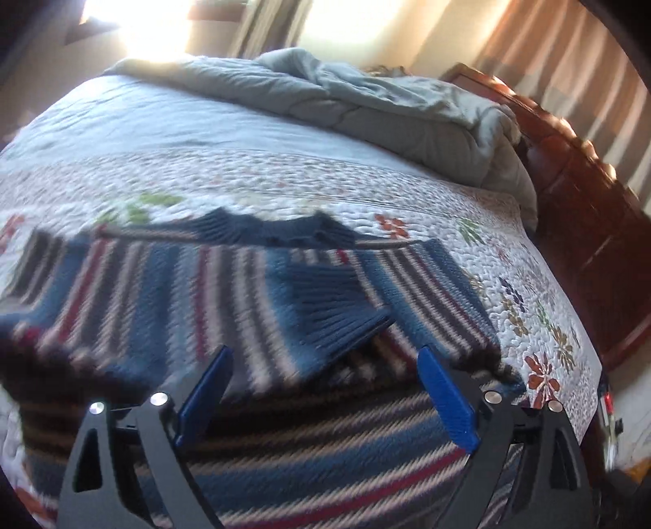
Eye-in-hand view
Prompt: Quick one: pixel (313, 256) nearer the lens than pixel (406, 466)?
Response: No.

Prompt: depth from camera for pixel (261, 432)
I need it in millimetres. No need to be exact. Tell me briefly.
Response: About 141 mm from the camera.

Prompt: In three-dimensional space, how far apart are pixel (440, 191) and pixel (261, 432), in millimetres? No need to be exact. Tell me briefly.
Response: The distance is about 625 mm.

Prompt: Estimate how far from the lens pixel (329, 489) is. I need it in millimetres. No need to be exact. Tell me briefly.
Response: 124 mm, roughly.

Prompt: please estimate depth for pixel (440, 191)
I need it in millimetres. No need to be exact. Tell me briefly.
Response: About 559 mm.

